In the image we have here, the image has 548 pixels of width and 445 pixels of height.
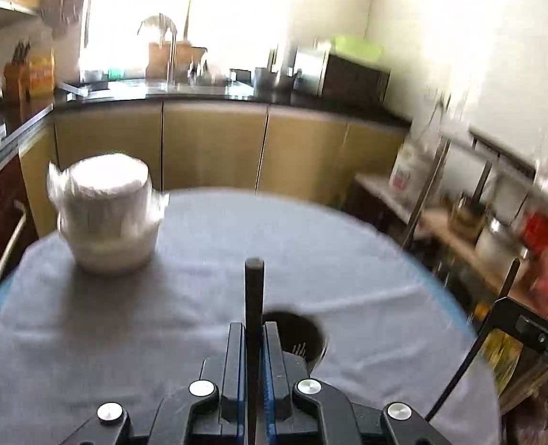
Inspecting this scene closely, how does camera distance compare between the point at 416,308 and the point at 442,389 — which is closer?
the point at 442,389

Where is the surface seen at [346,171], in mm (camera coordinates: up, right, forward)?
(267, 374, 1471)

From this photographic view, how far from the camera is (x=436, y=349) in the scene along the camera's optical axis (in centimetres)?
40.9

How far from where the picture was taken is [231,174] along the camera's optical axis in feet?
4.088

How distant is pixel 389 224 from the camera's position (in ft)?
4.607

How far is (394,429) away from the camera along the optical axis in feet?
0.191

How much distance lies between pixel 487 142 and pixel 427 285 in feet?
1.907

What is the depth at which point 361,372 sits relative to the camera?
1.169 feet

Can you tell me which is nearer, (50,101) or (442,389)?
(442,389)

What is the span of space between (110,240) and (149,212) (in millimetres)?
80

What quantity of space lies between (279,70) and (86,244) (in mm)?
1404

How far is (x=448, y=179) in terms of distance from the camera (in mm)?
1259

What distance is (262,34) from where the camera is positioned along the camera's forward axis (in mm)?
1519

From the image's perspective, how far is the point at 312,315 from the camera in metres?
0.434

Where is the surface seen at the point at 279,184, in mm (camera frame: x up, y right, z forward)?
(179, 25, 1370)

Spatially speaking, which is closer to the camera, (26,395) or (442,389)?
(26,395)

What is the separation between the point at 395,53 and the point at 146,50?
1433mm

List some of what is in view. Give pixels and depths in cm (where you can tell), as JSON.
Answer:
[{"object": "grey cloth-covered round table", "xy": [153, 320], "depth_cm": 36.6}, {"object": "thin dark stick", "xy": [252, 310]}]
